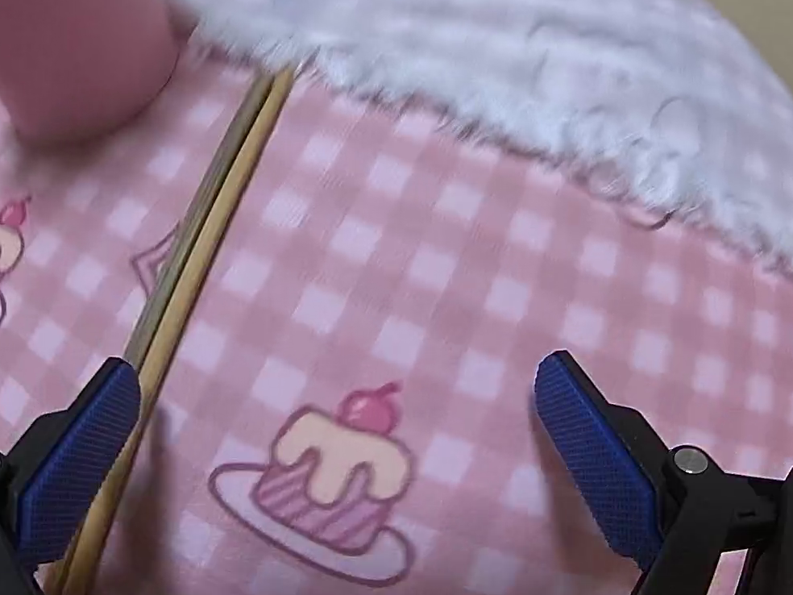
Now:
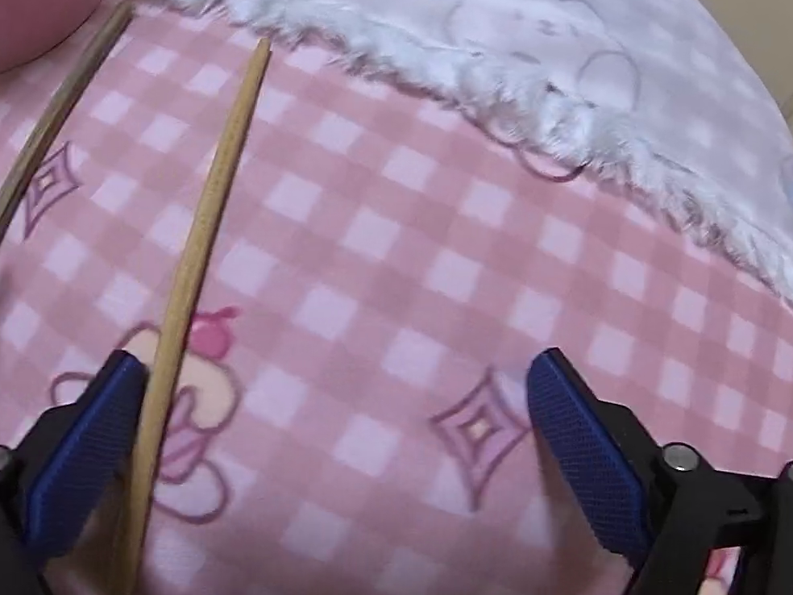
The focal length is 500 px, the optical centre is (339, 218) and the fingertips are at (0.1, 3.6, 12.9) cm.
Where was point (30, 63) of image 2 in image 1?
[109, 134]
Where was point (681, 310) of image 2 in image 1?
[757, 331]
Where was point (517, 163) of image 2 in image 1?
[617, 214]
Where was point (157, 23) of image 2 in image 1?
[249, 90]
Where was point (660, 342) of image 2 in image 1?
[744, 363]
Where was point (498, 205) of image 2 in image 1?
[608, 257]
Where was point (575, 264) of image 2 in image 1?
[676, 303]
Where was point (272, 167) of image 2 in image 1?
[403, 237]
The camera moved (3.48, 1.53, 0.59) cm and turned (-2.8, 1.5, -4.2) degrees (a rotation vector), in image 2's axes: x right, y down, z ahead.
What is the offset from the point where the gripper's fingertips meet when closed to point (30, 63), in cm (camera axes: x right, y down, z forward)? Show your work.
Match in image 1: (109, 134)
Lens distortion: too large to triangulate
Depth ~ 16.6 cm
Right of the camera ~ -12.5 cm
Down from the camera ~ -6.2 cm
From the fingertips = (right, down, depth) - fingertips = (-12.5, -6.2, 16.6) - (0.1, 3.6, 12.9) = (-12.6, -9.8, 3.7) cm
Between the fingers? no
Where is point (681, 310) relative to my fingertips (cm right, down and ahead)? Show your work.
Match in image 1: (757, 331)
Lens distortion: too large to triangulate
Depth ~ 12.1 cm
Right of the camera ~ 10.2 cm
Down from the camera ~ 2.8 cm
From the fingertips = (right, down, depth) - fingertips = (10.2, 2.8, 12.1) - (0.1, 3.6, 12.9) = (10.1, -0.8, -0.8) cm
Between the fingers? no
